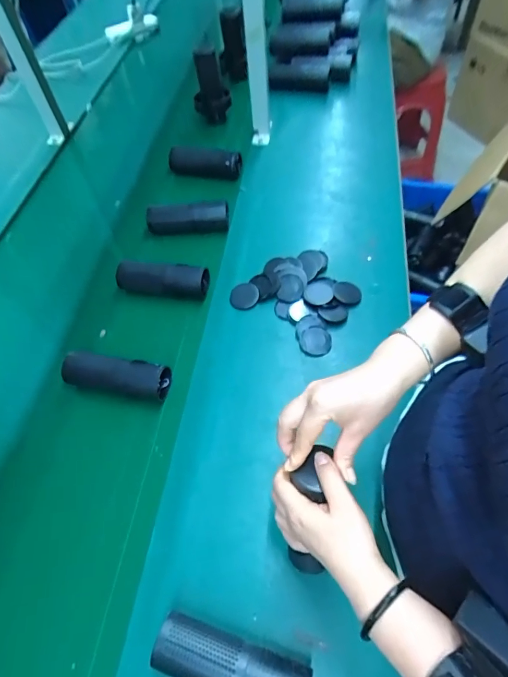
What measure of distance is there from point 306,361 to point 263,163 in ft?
1.883

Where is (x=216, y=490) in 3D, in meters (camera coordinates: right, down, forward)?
(-0.051, 0.208, 0.564)

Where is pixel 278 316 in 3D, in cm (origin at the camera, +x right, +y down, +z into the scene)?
(4.2, -3.7, 71.0)

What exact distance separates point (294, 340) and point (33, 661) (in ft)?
1.814

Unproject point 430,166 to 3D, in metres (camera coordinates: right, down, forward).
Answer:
(0.892, -0.871, 2.077)

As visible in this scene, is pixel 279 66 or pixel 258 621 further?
pixel 279 66

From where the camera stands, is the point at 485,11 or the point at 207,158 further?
the point at 485,11

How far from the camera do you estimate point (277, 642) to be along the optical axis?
46.0cm

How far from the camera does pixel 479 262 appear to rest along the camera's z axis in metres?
0.409

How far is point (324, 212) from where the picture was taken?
86.2cm

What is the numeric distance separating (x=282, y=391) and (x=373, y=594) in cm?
33.6

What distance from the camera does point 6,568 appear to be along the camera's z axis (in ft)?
1.823

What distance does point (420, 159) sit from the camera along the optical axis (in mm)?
2013

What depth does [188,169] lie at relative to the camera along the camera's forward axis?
96.2cm

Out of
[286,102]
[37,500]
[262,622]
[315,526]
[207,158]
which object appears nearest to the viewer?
[315,526]

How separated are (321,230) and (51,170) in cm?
87.9

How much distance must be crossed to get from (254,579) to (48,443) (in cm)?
37.1

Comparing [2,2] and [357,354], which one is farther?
[2,2]

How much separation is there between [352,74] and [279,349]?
3.283 ft

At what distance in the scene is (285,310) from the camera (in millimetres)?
711

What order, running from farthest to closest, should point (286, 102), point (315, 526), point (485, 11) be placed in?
point (485, 11) > point (286, 102) > point (315, 526)

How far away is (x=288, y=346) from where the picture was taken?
2.237 ft

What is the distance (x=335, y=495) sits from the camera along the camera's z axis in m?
0.371
